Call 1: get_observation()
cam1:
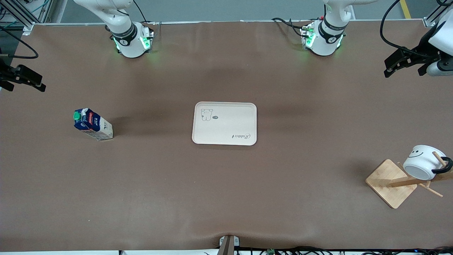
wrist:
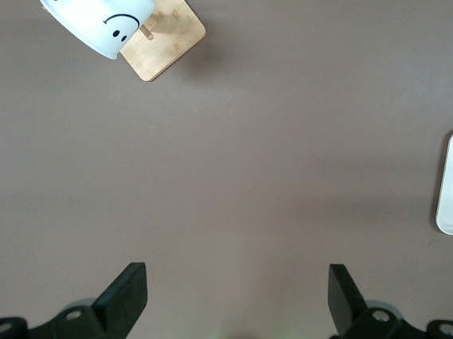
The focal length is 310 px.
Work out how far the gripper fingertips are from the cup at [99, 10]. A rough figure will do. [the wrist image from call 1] 32 cm
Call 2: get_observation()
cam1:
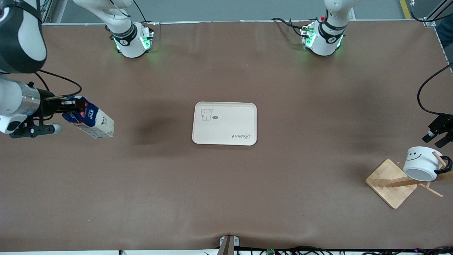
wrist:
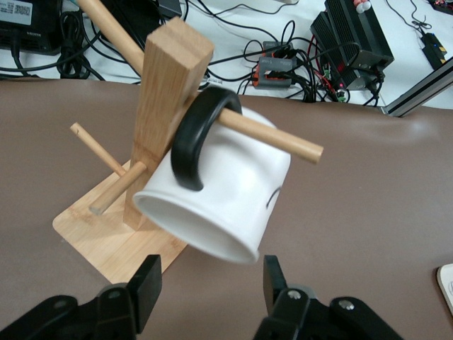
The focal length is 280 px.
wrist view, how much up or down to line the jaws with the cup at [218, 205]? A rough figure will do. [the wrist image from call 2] up: 4 cm
